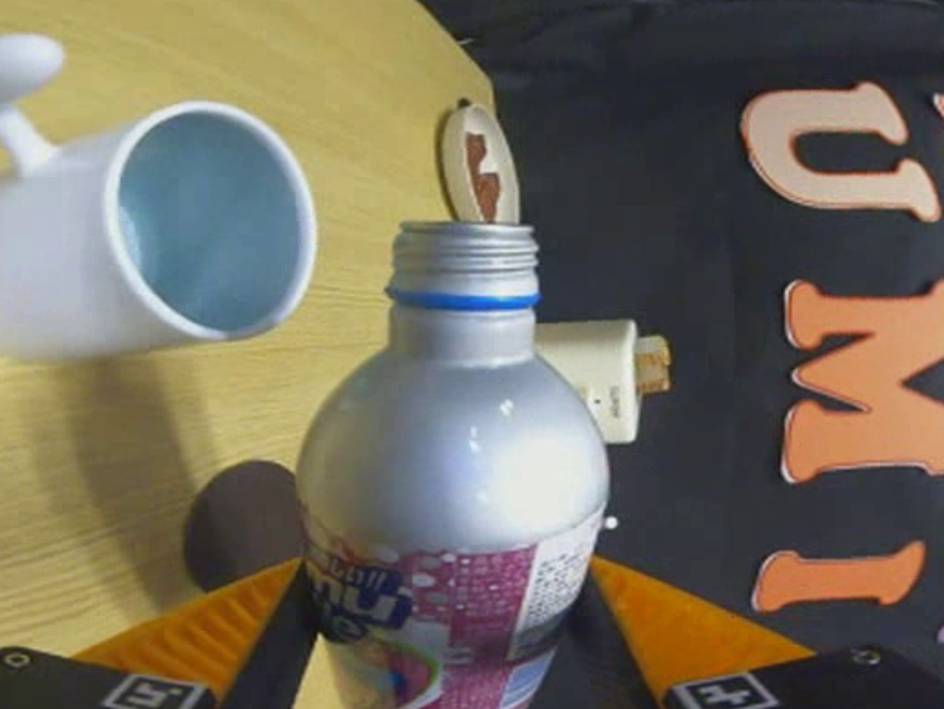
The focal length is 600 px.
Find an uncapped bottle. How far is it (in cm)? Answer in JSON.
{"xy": [451, 483], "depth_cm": 9.3}
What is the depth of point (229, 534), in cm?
26.5
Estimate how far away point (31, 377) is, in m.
0.168
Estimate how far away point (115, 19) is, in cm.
18.3
